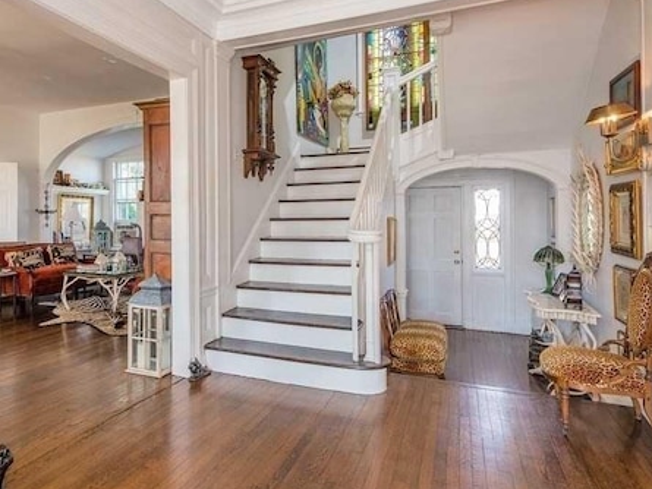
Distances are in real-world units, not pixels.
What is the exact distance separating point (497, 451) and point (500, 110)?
371 cm

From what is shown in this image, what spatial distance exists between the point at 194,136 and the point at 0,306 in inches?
196

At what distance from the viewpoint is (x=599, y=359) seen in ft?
9.03

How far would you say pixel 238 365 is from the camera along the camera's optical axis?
3546 millimetres

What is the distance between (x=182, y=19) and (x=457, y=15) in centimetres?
241

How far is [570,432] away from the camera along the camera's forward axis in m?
2.78

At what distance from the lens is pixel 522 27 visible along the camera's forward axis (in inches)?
153

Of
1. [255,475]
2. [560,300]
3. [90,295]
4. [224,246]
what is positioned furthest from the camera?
[90,295]

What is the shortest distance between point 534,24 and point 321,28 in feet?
6.26

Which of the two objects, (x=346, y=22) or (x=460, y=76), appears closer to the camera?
(x=346, y=22)

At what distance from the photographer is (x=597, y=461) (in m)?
2.48

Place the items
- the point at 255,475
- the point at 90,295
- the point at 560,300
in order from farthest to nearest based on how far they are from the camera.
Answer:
the point at 90,295, the point at 560,300, the point at 255,475

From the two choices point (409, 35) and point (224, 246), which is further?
point (409, 35)

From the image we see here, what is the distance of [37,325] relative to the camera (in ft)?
17.1

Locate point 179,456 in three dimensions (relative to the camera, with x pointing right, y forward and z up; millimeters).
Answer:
(-799, 2393, -1132)

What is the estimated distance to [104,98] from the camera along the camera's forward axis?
6.64 metres

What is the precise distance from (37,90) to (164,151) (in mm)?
3458

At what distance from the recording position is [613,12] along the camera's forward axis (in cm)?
350

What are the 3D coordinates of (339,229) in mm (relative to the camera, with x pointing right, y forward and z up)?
(122, 4645, 178)

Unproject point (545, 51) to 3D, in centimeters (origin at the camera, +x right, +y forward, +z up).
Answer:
(201, 409, 179)

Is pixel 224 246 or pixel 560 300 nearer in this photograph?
pixel 224 246

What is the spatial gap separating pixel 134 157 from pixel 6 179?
4.13 metres

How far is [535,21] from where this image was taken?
382cm
